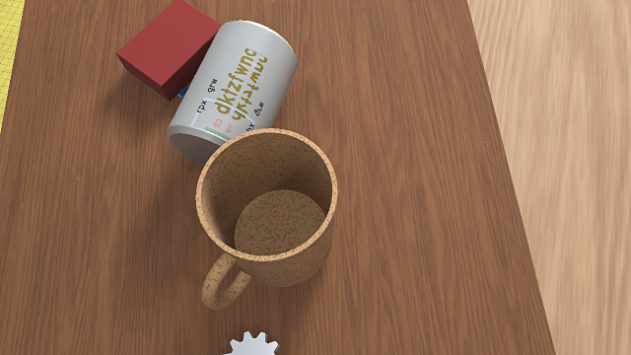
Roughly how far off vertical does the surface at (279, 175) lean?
Roughly 2°.
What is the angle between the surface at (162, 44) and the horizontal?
Roughly 0°.
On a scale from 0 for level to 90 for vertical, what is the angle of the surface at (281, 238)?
Roughly 0°.
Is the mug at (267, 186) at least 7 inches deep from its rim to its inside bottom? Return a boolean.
False
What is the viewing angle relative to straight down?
Roughly 23°.
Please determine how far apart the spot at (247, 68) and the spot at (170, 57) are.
Roughly 4 inches.
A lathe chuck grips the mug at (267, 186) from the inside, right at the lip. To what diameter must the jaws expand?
Roughly 3 inches.
